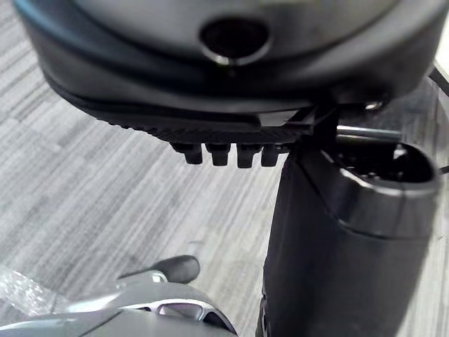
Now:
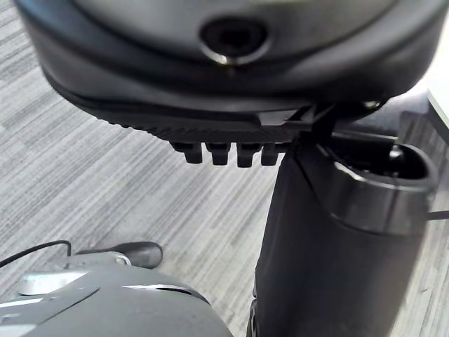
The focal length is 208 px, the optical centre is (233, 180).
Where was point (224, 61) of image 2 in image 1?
moved
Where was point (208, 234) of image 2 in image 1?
[258, 215]
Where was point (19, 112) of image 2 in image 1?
[71, 130]
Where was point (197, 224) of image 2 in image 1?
[248, 208]
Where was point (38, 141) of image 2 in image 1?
[96, 154]
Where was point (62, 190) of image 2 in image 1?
[128, 195]
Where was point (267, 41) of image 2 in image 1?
on the gripper
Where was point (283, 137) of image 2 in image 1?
on the gripper
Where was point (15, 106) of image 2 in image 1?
[65, 124]
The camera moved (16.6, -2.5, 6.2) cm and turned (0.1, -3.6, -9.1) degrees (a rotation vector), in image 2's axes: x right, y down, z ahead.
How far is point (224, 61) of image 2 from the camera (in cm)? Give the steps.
Match in image 1: it moved, so can't triangulate
Estimated depth ≈ 4.6 cm
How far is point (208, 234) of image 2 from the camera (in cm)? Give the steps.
Match in image 1: (258, 215)
Lens distortion: small
Without the rotation = (258, 215) rotated by (-0.1, 3.6, 9.1) degrees = (265, 220)
Parallax in x = 265 − 208 = 57 px
Pixels from centre = 265 − 233 = 32 px
Depth = (focal length × move right − pixels from centre × move ahead) ÷ parallax = (208 × 16.6 − 32 × 6.2) ÷ 57 = (3452.8 − 198.4) ÷ 57 = 3254.4 ÷ 57 = 57.1 cm
